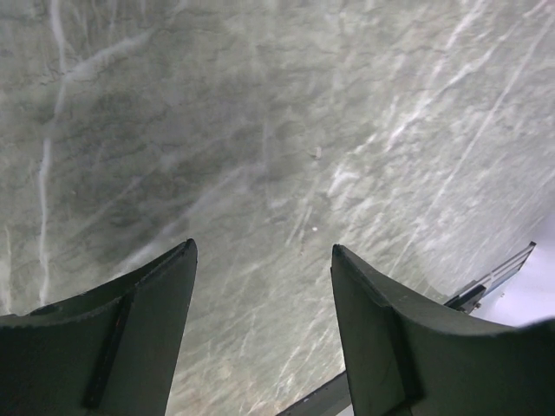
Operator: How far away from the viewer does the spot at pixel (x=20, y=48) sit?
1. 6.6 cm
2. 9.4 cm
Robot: 2
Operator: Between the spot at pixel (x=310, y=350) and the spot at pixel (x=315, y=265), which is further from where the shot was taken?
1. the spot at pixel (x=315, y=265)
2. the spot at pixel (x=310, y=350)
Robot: 2
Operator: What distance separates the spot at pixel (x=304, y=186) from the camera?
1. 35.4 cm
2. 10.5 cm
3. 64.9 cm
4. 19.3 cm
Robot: 4
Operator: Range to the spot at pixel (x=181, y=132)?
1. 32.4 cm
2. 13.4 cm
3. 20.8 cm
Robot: 2
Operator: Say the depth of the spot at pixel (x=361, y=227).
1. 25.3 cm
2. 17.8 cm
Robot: 1
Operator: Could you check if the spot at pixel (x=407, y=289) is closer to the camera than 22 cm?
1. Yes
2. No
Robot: 1
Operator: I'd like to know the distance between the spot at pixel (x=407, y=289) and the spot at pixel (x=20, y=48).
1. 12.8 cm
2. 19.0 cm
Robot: 1
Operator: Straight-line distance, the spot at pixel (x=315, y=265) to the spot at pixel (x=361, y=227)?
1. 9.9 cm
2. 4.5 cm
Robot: 2
